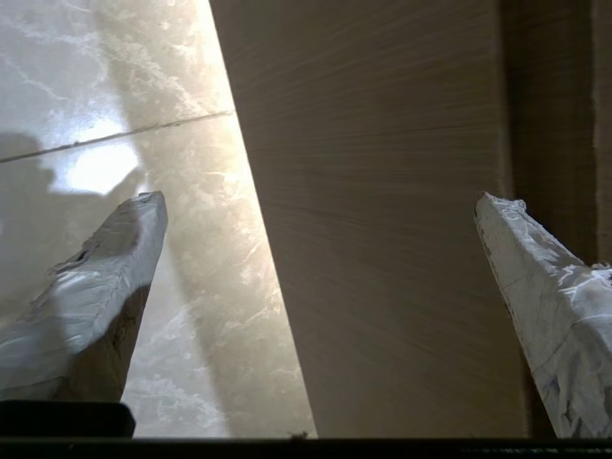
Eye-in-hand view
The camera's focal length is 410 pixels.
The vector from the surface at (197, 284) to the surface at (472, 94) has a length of 501 mm.
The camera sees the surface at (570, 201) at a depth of 145 mm.
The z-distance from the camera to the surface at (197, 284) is 593 mm.
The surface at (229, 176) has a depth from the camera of 598 mm.
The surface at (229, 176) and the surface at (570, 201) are 501 mm apart.
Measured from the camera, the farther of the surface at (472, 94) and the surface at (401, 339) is the surface at (401, 339).
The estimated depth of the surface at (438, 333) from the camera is 210 mm.
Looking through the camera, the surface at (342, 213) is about 267 mm away.
